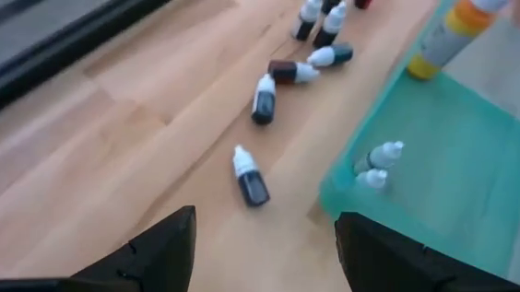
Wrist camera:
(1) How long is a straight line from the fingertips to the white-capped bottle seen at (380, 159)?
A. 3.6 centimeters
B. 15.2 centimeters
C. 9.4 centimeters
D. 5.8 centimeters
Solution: B
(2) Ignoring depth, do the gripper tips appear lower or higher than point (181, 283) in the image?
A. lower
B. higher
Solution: B
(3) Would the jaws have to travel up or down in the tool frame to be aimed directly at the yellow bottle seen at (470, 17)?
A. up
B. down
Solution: A
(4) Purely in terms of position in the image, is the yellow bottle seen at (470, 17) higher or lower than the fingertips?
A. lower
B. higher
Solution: B
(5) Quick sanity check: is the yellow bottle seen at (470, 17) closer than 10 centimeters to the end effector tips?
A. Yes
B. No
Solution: B
